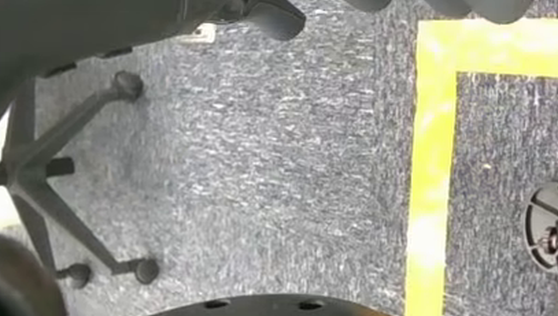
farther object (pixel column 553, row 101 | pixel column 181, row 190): Pixel column 181, row 190.
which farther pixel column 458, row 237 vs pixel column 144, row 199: Pixel column 144, row 199.
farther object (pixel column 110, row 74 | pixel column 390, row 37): Pixel column 110, row 74.
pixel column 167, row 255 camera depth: 46 inches.
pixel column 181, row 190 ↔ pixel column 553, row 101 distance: 28 inches.
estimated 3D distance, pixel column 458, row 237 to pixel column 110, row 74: 32 inches.
